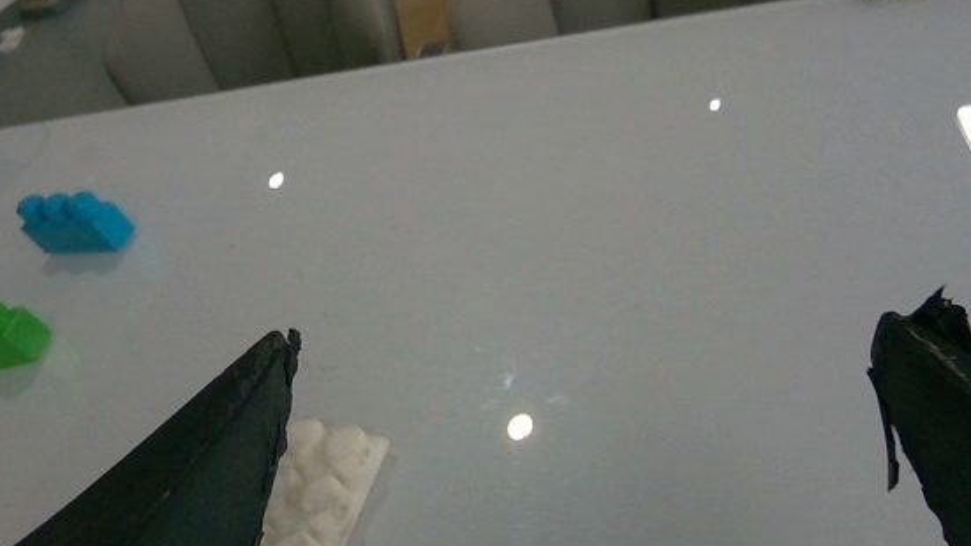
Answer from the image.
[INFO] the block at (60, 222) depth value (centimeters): 66.5
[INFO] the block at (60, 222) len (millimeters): 102
